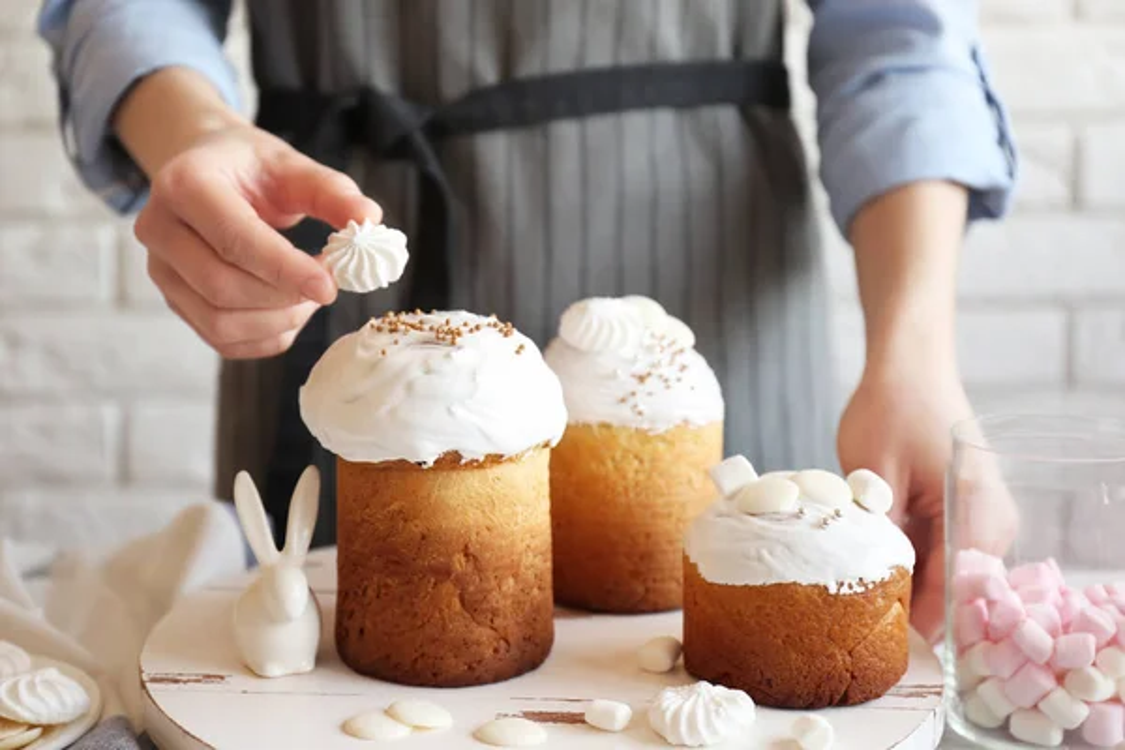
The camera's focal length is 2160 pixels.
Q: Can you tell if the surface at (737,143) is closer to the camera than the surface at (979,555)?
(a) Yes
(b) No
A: b
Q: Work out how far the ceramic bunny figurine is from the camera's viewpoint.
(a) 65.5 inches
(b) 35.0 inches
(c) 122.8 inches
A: b
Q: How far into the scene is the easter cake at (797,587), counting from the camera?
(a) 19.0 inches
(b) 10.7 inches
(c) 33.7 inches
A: c
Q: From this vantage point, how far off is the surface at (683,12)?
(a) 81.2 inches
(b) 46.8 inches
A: b
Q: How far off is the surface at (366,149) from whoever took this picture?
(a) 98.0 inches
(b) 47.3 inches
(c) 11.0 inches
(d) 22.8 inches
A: b
